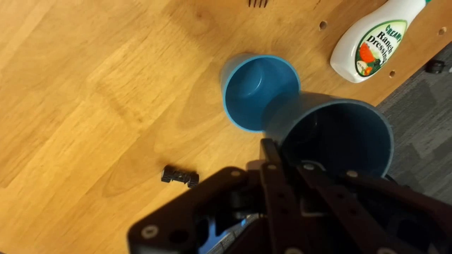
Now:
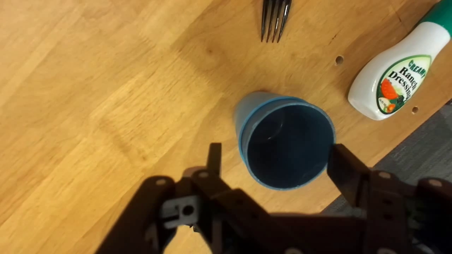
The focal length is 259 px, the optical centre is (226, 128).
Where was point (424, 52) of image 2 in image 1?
[400, 17]
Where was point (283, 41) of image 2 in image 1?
[270, 5]
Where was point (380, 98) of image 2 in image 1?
[358, 62]
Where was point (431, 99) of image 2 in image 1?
[407, 63]
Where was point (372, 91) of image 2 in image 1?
[351, 55]
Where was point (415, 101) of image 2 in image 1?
[392, 65]
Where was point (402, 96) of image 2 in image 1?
[378, 60]
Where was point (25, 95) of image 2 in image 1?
[23, 59]
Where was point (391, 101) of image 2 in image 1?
[369, 64]
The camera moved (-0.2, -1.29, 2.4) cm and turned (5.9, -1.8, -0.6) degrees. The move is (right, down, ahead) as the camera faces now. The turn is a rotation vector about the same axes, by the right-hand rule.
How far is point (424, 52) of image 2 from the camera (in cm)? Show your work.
Match in image 1: (400, 17)
Lens distortion: small
Without the rotation = (400, 17) rotated by (-5.9, 1.8, 0.6) degrees = (406, 47)
Disparity in x = 406 - 424 = -18 px
Pixels from centre = 406 - 226 = 180 px
Depth = (focal length * move right - pixels from centre * move ahead) / disparity = (259 * (-0.2) - 180 * 2.4) / (-18) = (-51.8 - 432) / (-18) = -483.8 / (-18) = 26.9 cm
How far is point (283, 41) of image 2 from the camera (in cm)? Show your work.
Match in image 1: (270, 5)
Lens distortion: small
Without the rotation = (270, 5) rotated by (-5.9, 1.8, 0.6) degrees = (278, 36)
Disparity in x = 278 - 283 = -5 px, too small to triangulate
Estimated depth: about 28.6 cm
